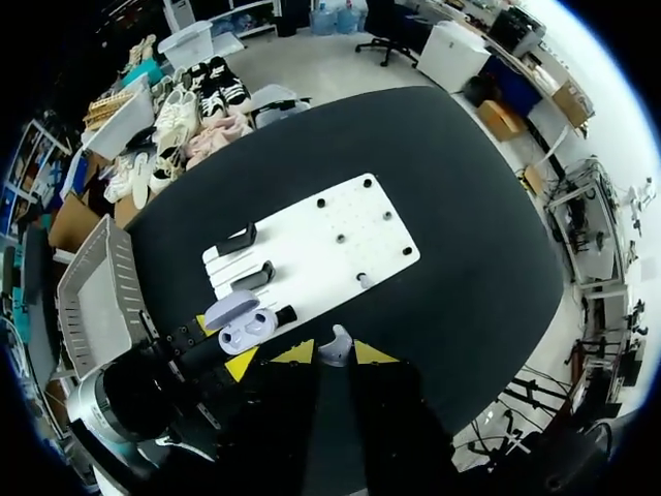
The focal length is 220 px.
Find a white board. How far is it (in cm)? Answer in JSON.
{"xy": [317, 269], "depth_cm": 30.2}
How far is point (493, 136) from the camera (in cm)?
140.6
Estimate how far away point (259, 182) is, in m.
0.327
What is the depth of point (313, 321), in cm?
29.5
